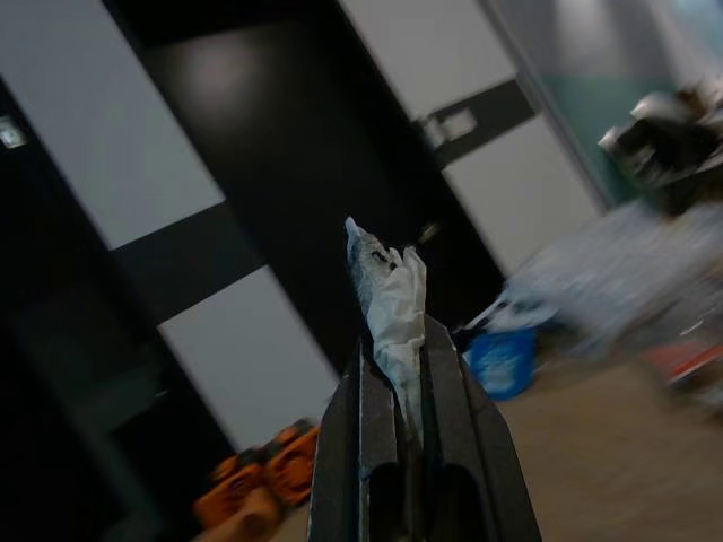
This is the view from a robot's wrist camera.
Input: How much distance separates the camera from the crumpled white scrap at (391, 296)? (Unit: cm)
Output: About 9.6 cm
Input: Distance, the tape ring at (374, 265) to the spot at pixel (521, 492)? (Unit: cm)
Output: No tape ring visible
